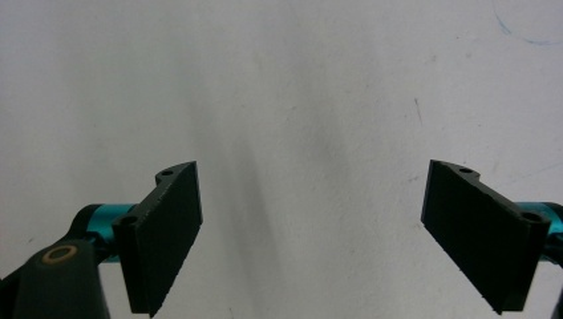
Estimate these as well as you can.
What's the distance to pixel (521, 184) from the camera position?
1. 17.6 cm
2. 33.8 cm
1.

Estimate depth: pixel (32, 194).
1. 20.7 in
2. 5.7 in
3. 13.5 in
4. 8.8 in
2.

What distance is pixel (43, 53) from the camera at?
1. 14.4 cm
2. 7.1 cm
1.

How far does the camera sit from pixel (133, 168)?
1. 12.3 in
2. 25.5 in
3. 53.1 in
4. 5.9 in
4.

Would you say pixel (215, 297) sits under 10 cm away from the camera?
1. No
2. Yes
1.

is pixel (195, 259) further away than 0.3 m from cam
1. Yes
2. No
2.

